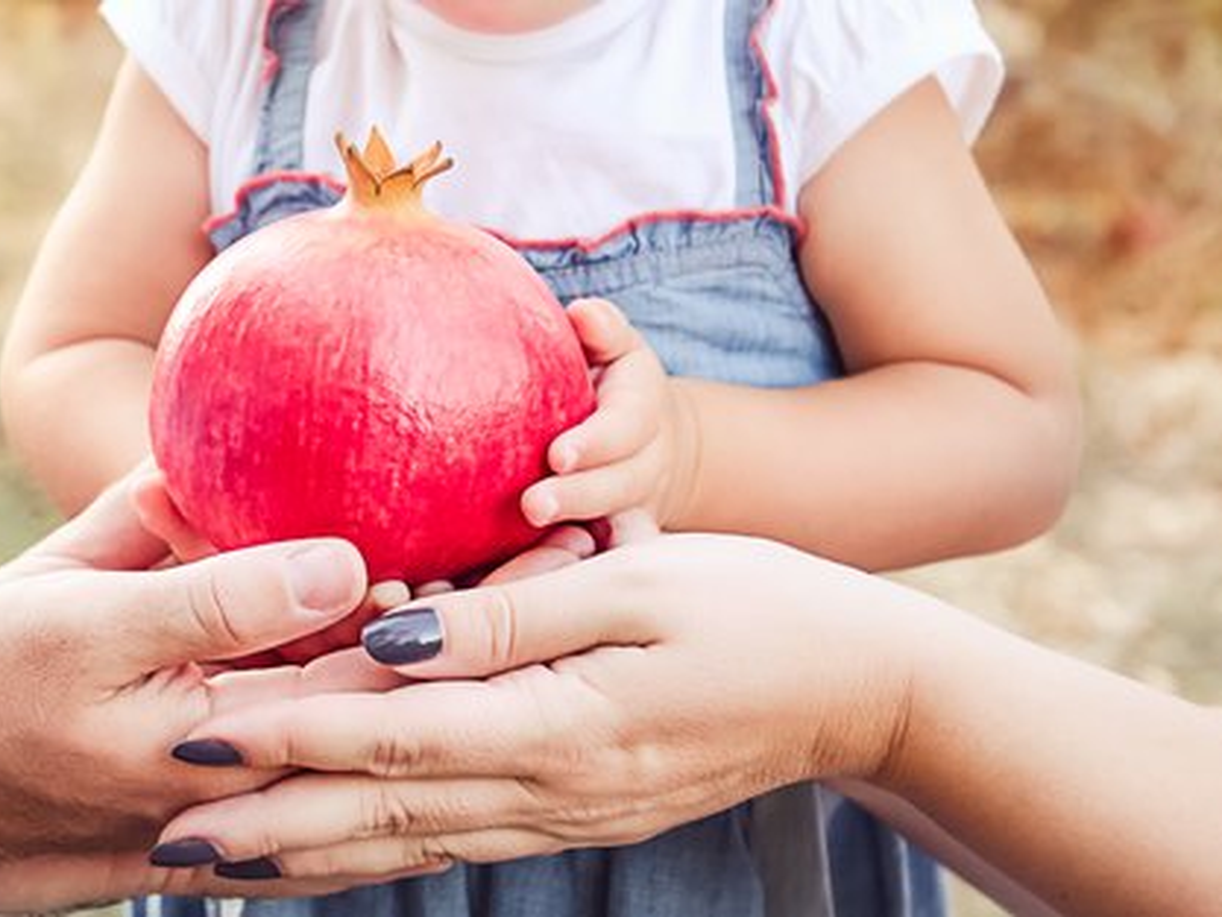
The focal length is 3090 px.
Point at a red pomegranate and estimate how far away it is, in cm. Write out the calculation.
Location: (364, 385)
Edges: (159, 461), (564, 314)
Size in the image = sqrt((564 - 159)**2 + (461 - 314)**2) = 431 px
Real size ~ 9.8 cm
Depth = focal length * real size / size in the image = 3090 * 9.8 / 431 = 70.3 cm
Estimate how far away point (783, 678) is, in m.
0.738
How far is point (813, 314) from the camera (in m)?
0.876
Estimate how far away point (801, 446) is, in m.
0.839
